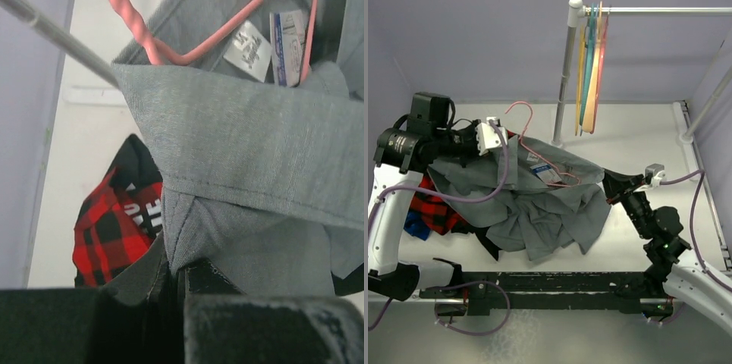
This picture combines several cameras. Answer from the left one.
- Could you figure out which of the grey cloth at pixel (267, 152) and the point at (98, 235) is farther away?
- The point at (98, 235), I'd say.
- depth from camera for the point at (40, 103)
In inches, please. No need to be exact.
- 26 inches, roughly.
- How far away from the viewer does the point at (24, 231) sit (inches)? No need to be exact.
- I'd estimate 27 inches.
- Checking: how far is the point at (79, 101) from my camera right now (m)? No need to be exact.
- Maybe 0.61 metres.
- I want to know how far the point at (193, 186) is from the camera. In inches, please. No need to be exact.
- About 4 inches.
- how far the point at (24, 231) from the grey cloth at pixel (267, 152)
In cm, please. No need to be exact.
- ~70 centimetres
